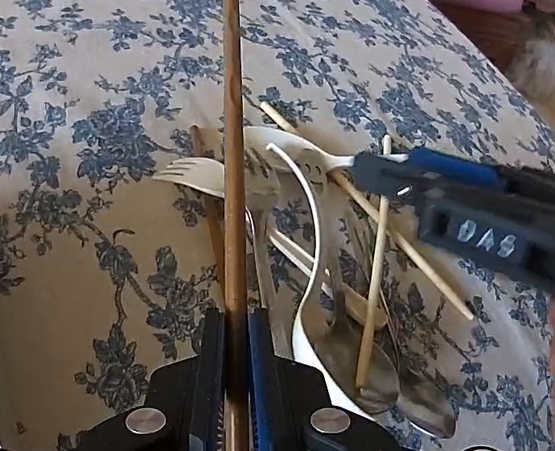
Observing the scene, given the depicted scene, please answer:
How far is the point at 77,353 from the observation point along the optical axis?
19.9 centimetres

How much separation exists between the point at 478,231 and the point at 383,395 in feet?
0.337

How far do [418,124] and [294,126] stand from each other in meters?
0.114

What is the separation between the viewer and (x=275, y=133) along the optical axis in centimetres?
30.4

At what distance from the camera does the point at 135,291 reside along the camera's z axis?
0.740 ft

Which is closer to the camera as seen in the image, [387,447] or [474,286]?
[387,447]

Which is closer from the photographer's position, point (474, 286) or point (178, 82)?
point (474, 286)

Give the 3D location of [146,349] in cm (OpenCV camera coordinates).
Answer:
(-5.8, 5.6, 21.1)

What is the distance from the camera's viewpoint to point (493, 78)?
19.07 inches

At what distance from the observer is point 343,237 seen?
285 millimetres

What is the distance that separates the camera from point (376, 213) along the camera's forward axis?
0.300 m

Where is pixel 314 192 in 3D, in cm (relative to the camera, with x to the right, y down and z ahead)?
(2.2, -1.9, 29.4)

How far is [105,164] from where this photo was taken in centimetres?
26.3

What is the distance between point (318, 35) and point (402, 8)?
170mm

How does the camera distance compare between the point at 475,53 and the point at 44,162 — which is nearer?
the point at 44,162

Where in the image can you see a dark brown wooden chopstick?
(232,169)

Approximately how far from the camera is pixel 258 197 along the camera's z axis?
28.3cm

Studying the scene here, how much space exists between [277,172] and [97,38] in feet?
0.563
